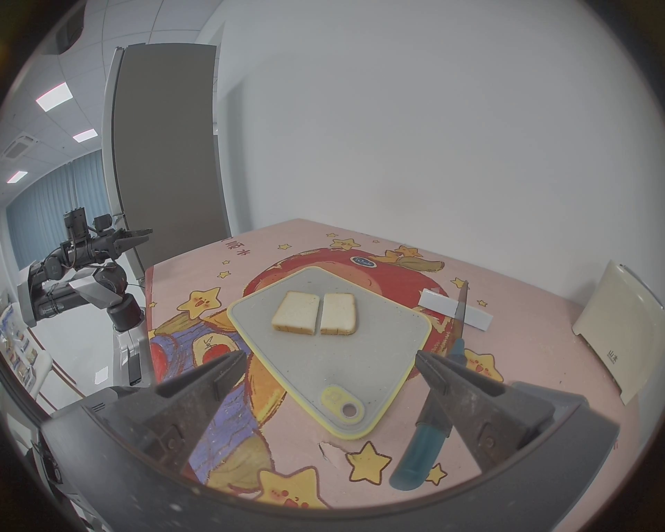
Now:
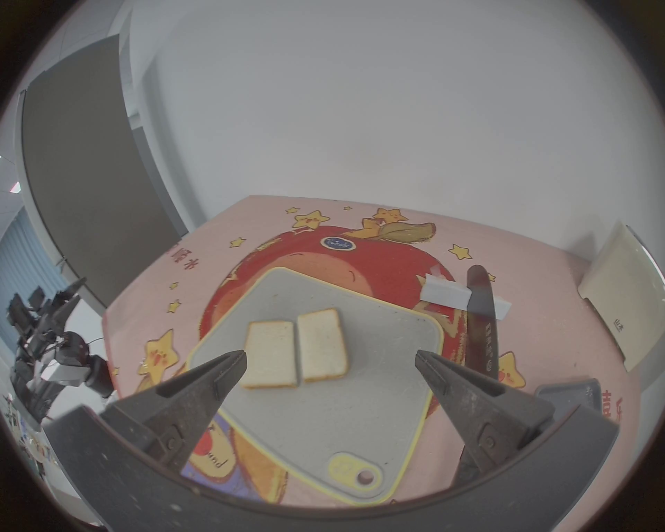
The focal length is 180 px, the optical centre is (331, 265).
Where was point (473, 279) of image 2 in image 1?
[462, 297]
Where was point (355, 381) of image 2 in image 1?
[357, 340]
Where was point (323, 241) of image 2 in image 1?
[352, 258]
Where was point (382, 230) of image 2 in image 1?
[400, 260]
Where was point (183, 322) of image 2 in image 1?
[230, 285]
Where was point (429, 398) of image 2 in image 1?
[412, 364]
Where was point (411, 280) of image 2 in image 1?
[414, 292]
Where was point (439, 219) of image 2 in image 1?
[449, 260]
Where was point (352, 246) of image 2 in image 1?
[374, 265]
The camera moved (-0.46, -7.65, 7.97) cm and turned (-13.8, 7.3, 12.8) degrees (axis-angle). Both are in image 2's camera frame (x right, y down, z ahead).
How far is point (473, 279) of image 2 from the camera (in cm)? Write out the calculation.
Match in image 1: (462, 297)
Lens distortion: too large to triangulate
Estimated depth: about 18.1 cm
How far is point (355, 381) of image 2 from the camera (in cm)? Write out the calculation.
Match in image 1: (357, 340)
Lens distortion: too large to triangulate
Estimated depth: about 15.2 cm
